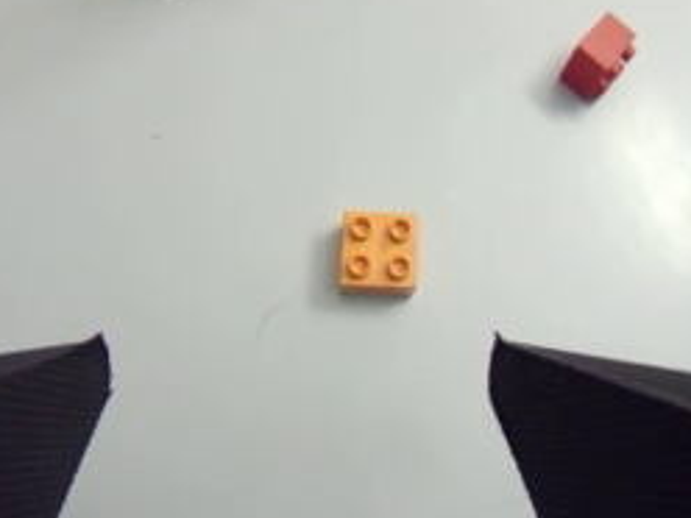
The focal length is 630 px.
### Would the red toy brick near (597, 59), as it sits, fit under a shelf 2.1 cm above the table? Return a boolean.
False

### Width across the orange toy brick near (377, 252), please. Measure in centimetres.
3.1 cm.

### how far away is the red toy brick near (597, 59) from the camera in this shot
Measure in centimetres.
26.8 cm.

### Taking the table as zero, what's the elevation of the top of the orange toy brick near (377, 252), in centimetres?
2.2 cm.

